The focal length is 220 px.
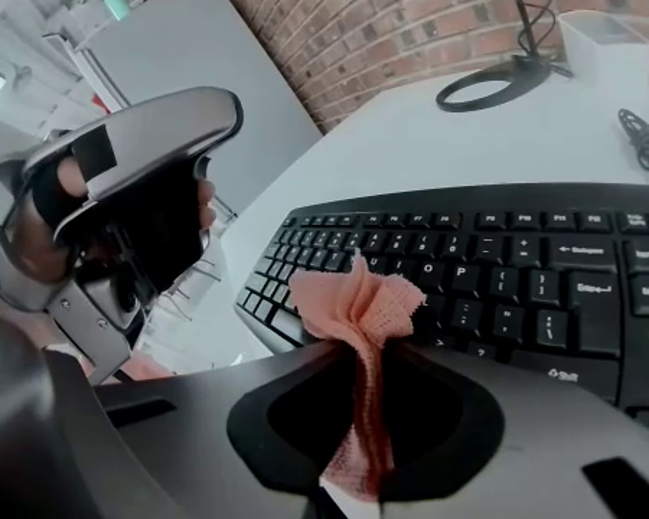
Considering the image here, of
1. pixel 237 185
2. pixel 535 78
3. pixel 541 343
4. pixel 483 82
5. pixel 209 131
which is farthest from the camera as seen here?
pixel 237 185

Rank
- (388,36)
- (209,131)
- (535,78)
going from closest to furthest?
(209,131)
(535,78)
(388,36)

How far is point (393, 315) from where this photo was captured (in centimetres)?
10.2

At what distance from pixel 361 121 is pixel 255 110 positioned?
19.12 inches

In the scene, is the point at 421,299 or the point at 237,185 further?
the point at 237,185

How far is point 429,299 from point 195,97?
147 mm

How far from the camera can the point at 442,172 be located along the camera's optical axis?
17.8 centimetres

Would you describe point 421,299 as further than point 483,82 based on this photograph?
No

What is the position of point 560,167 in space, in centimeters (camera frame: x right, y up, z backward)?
(17.8, 6.7, -9.6)

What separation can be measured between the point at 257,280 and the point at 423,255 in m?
0.171

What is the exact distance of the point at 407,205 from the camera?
152mm

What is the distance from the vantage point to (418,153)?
21.8cm

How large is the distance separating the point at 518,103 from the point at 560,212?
0.718 ft

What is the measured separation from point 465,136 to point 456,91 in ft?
0.592

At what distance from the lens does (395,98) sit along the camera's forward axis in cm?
40.0

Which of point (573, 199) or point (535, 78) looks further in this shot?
point (535, 78)

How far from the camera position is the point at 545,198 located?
0.081 metres

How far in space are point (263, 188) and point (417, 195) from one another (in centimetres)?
75.6

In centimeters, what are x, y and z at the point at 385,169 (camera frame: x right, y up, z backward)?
(7.1, 10.9, -24.0)

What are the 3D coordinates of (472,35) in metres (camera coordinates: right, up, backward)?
(0.264, 0.436, -0.225)

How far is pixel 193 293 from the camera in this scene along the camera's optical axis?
2.531 m

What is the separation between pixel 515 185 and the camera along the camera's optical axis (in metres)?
0.098

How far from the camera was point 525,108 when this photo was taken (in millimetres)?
146
